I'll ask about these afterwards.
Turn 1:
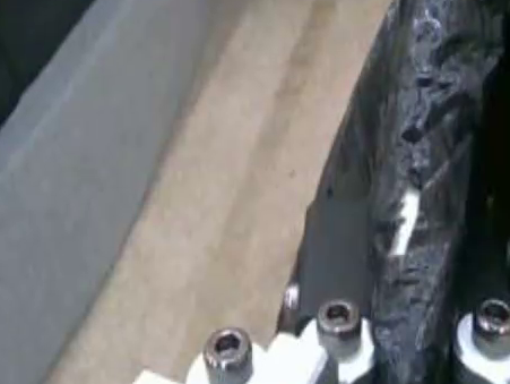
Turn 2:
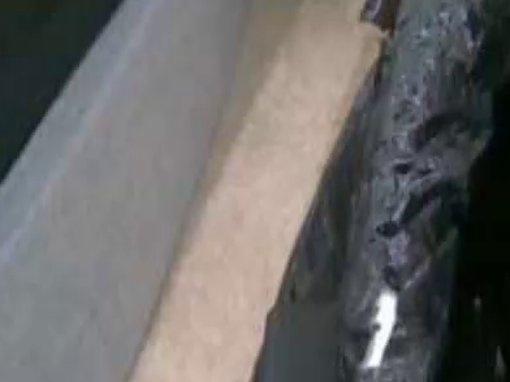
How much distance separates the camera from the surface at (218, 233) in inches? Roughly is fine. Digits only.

28

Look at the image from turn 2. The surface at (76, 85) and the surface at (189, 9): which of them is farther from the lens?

surface at (189, 9)

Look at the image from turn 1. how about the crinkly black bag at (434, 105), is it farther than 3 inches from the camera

Yes.

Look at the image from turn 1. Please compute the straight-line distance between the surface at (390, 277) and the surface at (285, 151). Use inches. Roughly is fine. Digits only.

27

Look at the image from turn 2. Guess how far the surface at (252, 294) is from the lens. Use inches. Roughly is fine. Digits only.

25

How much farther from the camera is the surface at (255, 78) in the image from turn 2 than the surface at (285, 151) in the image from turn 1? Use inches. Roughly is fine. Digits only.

5

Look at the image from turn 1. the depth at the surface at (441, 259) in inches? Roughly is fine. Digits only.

4

